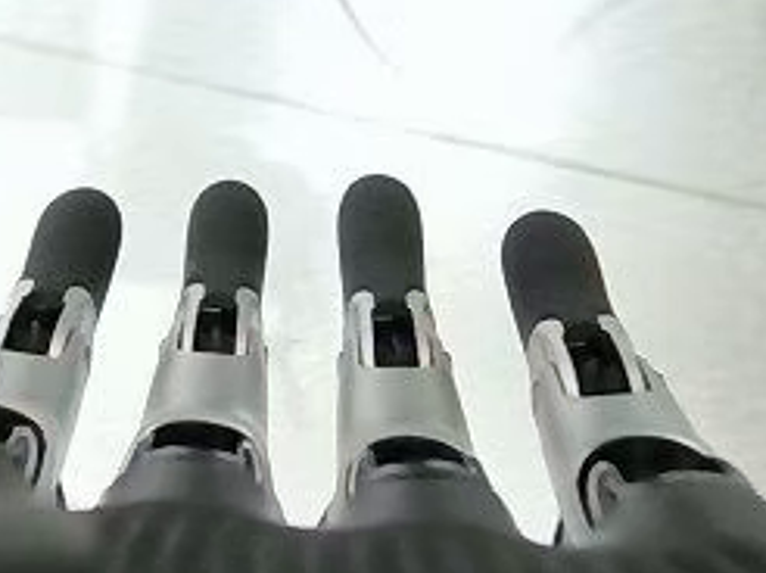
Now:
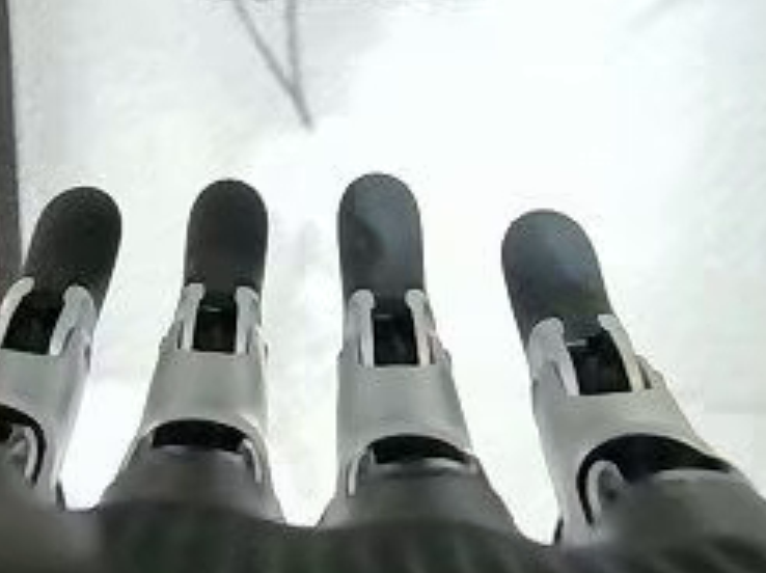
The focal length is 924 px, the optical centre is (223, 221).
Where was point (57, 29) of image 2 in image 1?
out of view
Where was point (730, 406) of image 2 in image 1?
[398, 148]
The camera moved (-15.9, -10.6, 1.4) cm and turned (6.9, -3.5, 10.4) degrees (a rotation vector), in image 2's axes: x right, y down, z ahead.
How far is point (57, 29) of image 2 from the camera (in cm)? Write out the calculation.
Same point in image 1: out of view, so can't triangulate
Estimated depth: about 56.6 cm
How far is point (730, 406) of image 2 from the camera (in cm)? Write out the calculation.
Same point in image 1: (398, 148)
Lens distortion: small
Corrected for the turn = (398, 148) rotated by (-6.9, 3.5, -10.4) degrees = (450, 223)
Disparity in x = 450 - 730 = -280 px
Pixels from centre = 450 - 223 = 227 px
Depth = (focal length * move right - pixels from centre * move ahead) / disparity = (924 * (-15.9) - 227 * 1.4) / (-280) = (-14691.6 - 317.8) / (-280) = -15009.4 / (-280) = 53.6 cm
